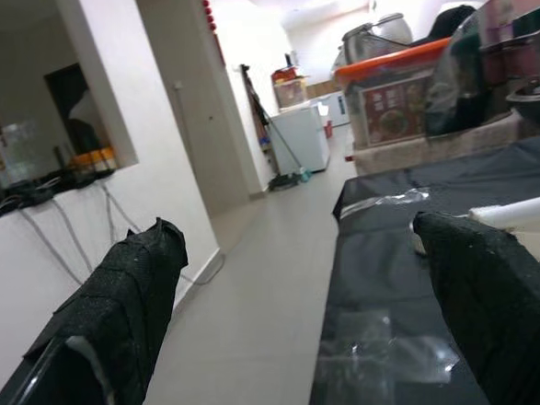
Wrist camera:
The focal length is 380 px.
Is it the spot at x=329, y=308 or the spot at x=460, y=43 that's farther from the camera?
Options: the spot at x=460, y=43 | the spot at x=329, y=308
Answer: the spot at x=460, y=43
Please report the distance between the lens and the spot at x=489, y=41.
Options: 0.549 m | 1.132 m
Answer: 1.132 m
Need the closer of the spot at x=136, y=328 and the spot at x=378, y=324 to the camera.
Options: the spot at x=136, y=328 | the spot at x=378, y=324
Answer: the spot at x=136, y=328
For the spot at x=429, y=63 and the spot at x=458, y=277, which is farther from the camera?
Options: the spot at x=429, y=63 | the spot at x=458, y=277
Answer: the spot at x=429, y=63
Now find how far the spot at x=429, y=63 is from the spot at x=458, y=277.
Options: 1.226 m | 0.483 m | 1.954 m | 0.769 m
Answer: 1.226 m
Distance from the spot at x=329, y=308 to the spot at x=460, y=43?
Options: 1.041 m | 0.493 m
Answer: 1.041 m
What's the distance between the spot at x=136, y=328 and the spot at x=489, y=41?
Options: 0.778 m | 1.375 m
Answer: 1.375 m
